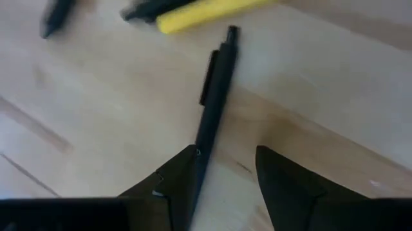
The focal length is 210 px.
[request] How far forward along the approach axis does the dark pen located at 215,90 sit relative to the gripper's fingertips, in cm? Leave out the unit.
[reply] 0.9
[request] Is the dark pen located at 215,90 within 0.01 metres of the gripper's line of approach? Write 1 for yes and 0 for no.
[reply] 0
